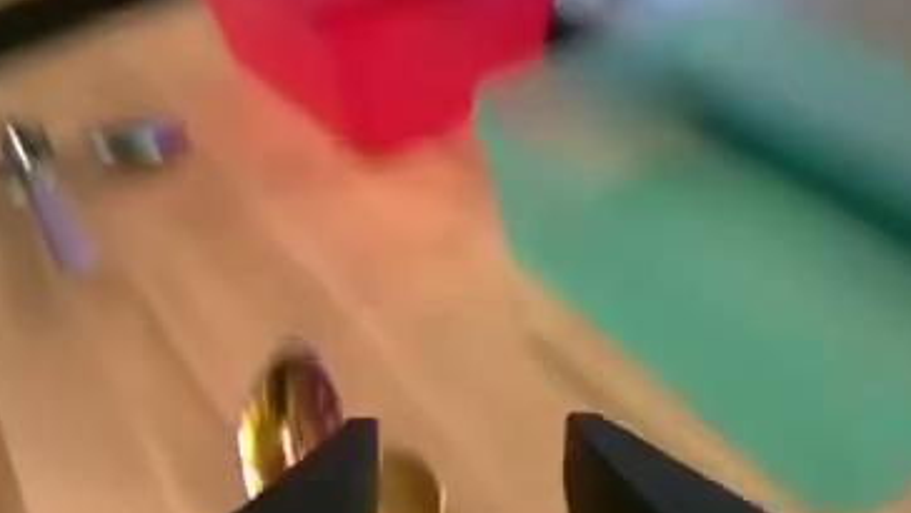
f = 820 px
Question: Tell me whether the gold spoon bowl near (296, 416) is left or right of the end effector.
Answer: Left

Question: Depth reading at the gold spoon bowl near (296, 416) (cm)? Round it. Spell it out.
Answer: Twenty-six centimetres

